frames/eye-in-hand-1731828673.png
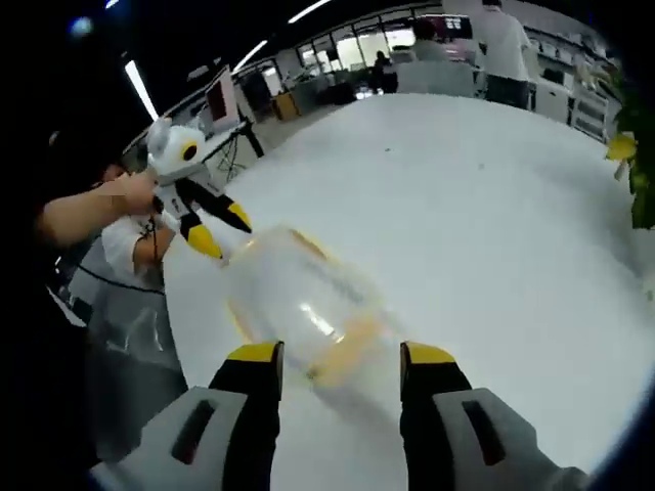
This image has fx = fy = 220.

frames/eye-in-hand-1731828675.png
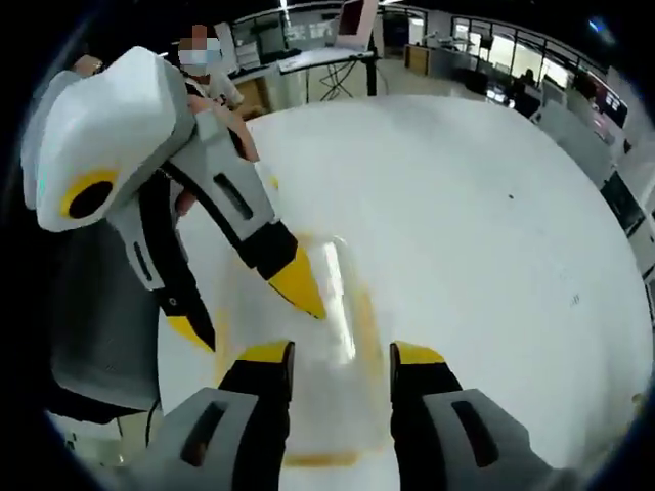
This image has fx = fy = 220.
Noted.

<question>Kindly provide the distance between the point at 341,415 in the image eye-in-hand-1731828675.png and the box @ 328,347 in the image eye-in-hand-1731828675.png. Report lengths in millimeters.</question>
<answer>72</answer>
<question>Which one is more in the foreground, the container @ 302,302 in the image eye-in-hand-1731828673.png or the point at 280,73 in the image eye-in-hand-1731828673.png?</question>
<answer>container @ 302,302 in the image eye-in-hand-1731828673.png</answer>
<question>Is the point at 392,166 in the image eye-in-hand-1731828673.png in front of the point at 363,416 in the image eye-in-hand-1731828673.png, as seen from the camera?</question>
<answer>no</answer>
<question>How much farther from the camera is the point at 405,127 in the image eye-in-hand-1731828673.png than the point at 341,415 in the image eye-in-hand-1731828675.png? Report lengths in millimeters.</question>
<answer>366</answer>
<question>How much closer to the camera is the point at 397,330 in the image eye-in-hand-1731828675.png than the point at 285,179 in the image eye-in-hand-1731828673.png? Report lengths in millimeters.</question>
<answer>323</answer>
